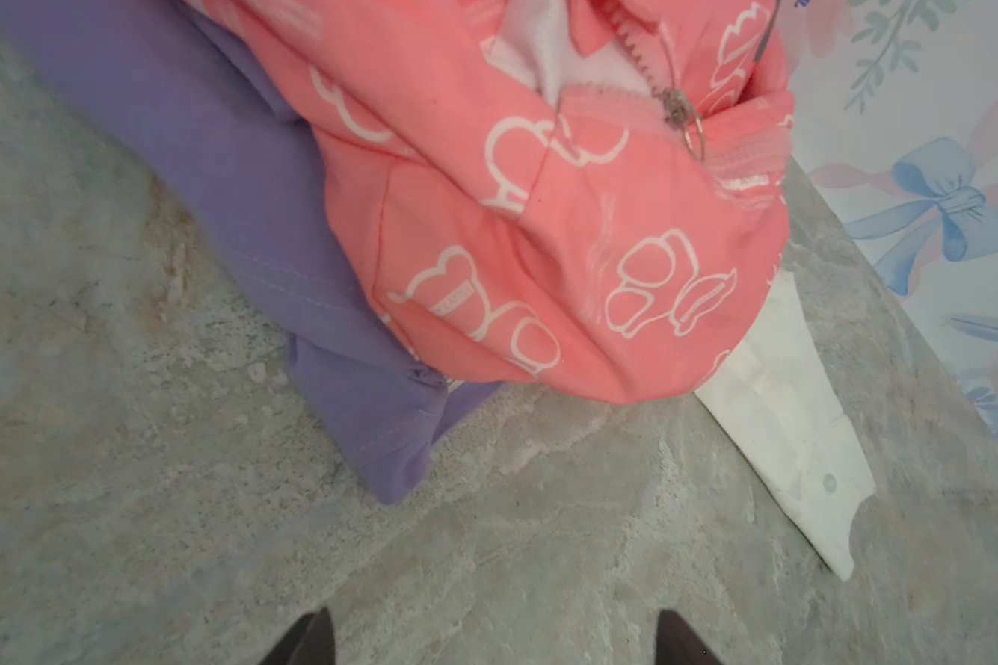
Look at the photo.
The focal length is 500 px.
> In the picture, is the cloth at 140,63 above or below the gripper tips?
The cloth at 140,63 appears above the gripper tips in the picture.
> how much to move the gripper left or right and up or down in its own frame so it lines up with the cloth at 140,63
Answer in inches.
The in-plane displacement from the gripper axis to the cloth at 140,63 amounts to 3.7in to the left and 3.6in up.
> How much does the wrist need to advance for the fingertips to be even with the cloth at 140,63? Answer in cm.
Estimated 9.6cm.
